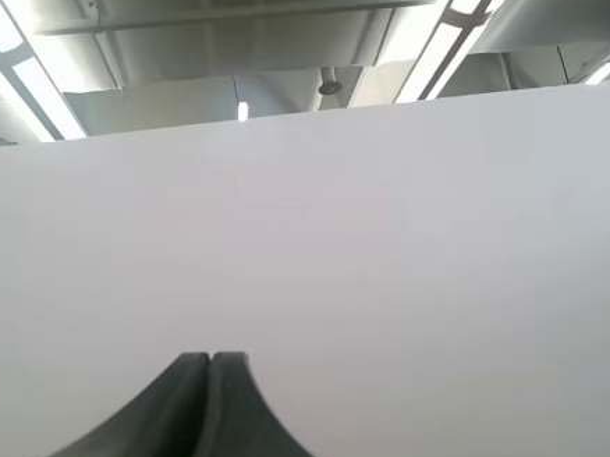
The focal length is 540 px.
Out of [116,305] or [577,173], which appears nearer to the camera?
[116,305]

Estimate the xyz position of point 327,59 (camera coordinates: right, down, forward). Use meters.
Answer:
(0.113, -0.861, 2.806)

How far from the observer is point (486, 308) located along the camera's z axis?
0.565 m

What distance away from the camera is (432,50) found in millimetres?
2571

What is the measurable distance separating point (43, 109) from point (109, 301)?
7.849ft

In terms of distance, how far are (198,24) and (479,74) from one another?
2248 millimetres

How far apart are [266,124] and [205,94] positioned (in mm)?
2716

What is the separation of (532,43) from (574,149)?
2.601 m

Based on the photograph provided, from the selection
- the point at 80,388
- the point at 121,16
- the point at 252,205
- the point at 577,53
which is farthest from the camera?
the point at 577,53

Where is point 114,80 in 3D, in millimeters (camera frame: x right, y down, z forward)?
(-973, -757, 2745)

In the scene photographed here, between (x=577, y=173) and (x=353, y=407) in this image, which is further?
(x=577, y=173)

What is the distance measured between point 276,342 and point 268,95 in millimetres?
3025

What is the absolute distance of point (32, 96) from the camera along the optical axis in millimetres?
2463

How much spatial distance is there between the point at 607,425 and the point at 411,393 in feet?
0.666

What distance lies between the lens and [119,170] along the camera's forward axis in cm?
58.3

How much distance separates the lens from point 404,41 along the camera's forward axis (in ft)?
8.969

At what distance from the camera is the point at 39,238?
0.555 meters

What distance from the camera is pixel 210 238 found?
0.565 metres

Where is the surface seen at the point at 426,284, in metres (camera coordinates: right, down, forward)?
(0.125, 0.059, 0.565)

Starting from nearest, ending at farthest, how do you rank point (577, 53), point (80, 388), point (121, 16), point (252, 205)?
point (80, 388), point (252, 205), point (121, 16), point (577, 53)

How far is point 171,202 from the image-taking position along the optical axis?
22.62 inches

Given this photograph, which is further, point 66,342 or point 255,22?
point 255,22

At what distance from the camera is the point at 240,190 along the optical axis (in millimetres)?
583
